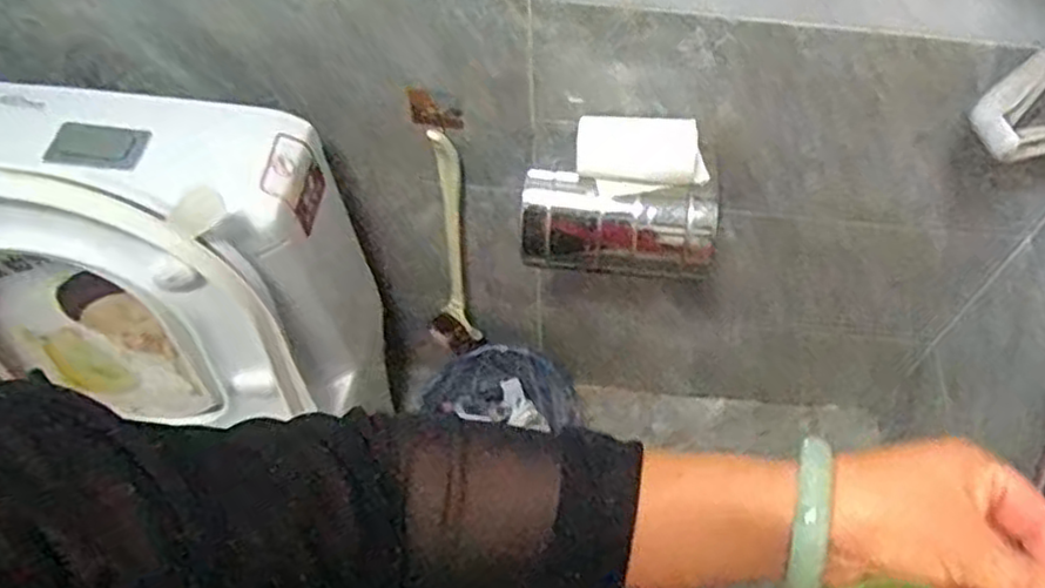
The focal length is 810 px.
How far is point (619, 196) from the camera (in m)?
0.801
